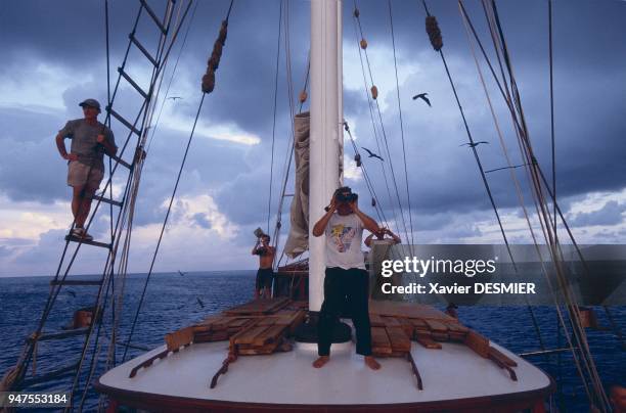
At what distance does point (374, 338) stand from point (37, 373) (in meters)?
22.5

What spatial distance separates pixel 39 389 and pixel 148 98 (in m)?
15.9

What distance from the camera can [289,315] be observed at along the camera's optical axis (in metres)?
5.70

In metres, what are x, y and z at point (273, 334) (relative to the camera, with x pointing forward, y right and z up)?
(4.34, -0.42, -1.38)

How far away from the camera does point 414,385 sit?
3.30m

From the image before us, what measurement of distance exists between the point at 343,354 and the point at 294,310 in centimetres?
255

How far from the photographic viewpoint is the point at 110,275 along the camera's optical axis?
5820mm

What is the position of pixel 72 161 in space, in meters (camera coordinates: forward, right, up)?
(5.89, -3.50, 0.66)

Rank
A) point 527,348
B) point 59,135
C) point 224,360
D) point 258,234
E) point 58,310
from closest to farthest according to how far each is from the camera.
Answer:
1. point 224,360
2. point 59,135
3. point 258,234
4. point 527,348
5. point 58,310

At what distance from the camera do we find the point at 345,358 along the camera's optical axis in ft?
13.5

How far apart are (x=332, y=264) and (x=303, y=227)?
2.26 metres

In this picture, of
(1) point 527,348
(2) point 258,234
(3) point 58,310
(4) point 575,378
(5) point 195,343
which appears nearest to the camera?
(5) point 195,343

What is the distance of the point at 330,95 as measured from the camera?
5.46 meters

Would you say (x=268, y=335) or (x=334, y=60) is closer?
(x=268, y=335)

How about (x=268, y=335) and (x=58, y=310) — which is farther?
(x=58, y=310)

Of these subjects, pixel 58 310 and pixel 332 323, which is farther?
pixel 58 310

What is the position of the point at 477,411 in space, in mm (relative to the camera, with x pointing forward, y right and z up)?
(3053, 1239, -1547)

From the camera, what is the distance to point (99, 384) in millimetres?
3496

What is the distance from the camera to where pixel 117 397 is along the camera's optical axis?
3.35m

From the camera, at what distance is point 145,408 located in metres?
3.18

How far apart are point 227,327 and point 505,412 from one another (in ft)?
10.4

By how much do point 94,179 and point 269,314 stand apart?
332 cm

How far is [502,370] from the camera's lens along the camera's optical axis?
375 centimetres
